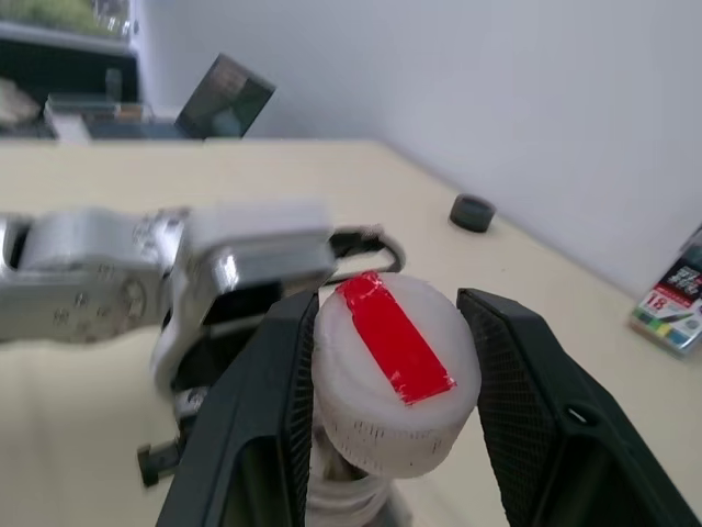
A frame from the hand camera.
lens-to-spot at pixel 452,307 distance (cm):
9.4
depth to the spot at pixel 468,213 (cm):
64.8
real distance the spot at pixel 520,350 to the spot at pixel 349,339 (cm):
3.2
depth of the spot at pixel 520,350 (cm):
7.2
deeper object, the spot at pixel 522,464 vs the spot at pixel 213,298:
spot at pixel 213,298
